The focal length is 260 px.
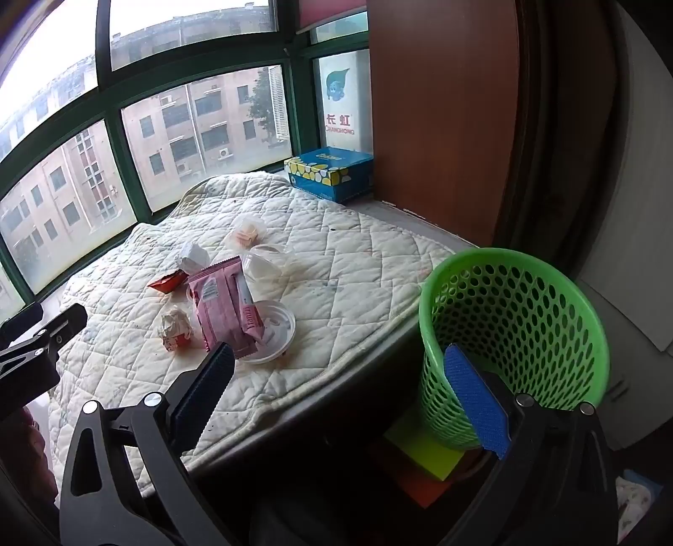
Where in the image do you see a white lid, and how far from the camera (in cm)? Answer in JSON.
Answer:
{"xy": [273, 336], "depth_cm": 31.0}

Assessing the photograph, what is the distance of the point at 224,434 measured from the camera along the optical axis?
0.22 m

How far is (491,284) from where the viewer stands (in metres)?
0.35

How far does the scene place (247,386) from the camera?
256 millimetres

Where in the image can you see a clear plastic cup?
[263,260]

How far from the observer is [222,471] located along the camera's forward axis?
0.20 metres

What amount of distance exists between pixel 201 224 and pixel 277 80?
581 mm

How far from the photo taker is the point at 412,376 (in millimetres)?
376

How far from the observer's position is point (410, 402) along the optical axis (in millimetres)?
401

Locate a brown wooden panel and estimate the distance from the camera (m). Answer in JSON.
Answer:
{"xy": [441, 126], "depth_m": 0.361}

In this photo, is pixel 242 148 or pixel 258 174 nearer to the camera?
pixel 258 174

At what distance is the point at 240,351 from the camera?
0.880 ft

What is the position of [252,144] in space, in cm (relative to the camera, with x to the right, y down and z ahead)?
(-30.7, -45.0, 80.0)

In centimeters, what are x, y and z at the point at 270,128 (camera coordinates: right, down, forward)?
(-24.7, -51.7, 80.8)

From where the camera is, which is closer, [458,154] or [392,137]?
[458,154]

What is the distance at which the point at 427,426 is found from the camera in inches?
13.33

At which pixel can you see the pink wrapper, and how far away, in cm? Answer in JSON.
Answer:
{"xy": [223, 306], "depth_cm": 28.0}

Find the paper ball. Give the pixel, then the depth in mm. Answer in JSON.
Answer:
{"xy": [174, 327], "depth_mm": 277}

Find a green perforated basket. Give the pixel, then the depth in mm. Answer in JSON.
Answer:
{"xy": [513, 327], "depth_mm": 365}

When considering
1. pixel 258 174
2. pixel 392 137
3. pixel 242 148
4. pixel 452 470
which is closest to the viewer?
pixel 452 470

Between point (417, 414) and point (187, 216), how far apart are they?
2.452ft

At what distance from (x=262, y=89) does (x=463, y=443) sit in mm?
1070

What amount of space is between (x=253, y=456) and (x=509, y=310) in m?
0.42
